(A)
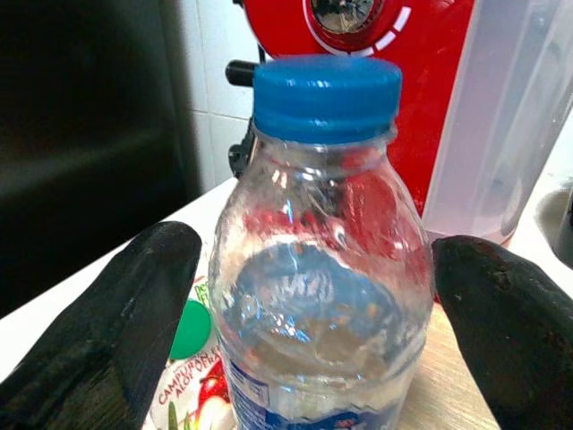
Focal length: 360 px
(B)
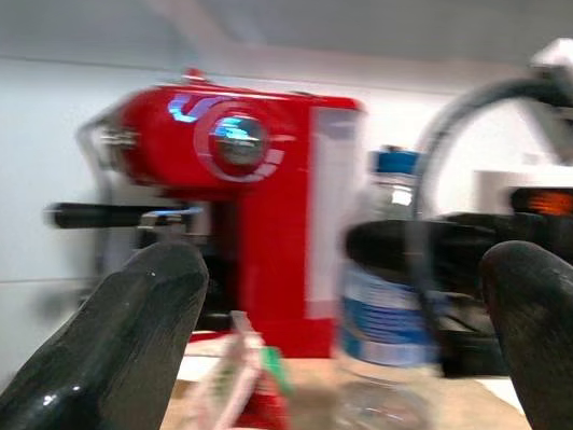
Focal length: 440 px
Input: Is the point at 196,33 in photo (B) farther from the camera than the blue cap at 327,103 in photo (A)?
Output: yes
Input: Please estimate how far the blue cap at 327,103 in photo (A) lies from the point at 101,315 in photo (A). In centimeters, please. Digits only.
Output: 5
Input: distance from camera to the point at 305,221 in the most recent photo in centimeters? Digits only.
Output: 42
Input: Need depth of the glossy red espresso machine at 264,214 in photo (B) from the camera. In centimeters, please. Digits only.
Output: 41
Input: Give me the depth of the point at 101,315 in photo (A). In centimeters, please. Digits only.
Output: 6
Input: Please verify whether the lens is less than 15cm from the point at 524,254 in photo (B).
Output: yes
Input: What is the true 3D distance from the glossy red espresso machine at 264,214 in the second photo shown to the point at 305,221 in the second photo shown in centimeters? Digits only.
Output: 4
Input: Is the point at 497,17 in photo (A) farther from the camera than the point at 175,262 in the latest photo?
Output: yes
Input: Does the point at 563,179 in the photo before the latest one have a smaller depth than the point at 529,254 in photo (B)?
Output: no
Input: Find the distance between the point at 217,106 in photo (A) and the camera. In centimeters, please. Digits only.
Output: 54
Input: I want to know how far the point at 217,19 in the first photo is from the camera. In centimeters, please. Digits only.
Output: 48
